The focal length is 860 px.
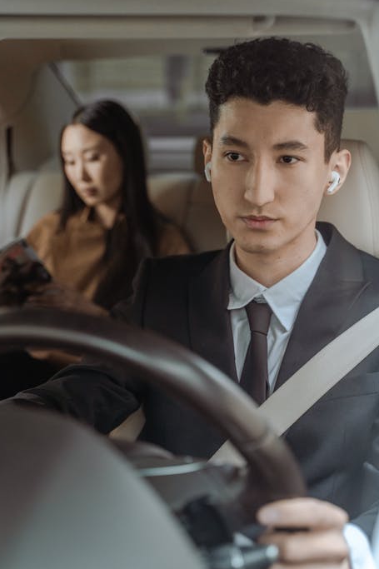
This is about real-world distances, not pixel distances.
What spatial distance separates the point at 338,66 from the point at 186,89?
1.20 metres

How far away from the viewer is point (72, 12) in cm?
102

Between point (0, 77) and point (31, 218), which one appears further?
point (31, 218)

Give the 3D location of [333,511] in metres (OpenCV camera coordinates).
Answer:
(0.15, 0.23, 0.86)

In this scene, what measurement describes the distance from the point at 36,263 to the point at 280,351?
2.78 feet

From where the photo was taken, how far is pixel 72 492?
0.73 m

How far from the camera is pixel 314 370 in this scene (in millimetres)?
1073

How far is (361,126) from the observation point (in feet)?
3.53

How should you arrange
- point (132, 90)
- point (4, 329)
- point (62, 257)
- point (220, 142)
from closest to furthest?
point (4, 329) < point (220, 142) < point (62, 257) < point (132, 90)

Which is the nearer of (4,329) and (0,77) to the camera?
(4,329)

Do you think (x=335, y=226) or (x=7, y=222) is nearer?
(x=335, y=226)

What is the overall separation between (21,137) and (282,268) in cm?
144

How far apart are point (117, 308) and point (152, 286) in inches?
2.6

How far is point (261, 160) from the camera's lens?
1000 millimetres

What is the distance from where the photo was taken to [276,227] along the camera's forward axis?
1052mm

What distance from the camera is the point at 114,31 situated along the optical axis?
1.11 meters

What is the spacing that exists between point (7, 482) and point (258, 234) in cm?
47

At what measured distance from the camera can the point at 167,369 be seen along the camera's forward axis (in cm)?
74

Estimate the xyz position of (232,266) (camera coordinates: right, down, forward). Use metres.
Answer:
(0.06, -0.02, 1.15)

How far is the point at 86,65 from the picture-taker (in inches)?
98.0

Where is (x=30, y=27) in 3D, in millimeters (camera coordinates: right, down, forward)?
(-201, -325, 1085)

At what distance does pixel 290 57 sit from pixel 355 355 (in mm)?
374

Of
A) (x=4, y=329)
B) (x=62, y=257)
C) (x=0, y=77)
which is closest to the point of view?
(x=4, y=329)
